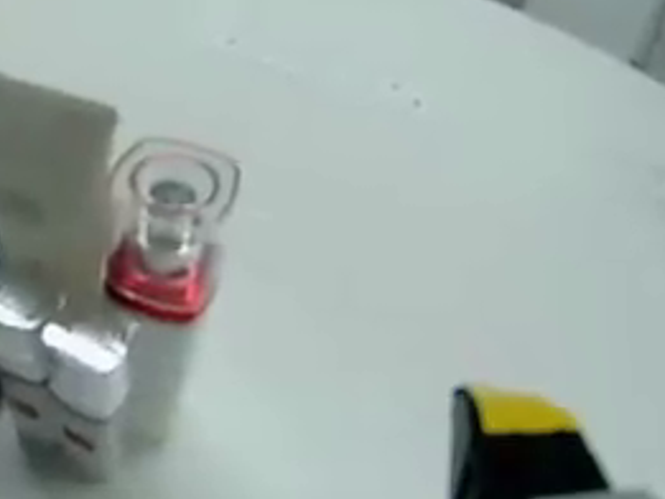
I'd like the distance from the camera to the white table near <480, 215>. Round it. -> ~18 inches
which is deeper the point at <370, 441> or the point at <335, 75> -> the point at <335, 75>
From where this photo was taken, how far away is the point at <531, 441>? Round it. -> ~4 inches
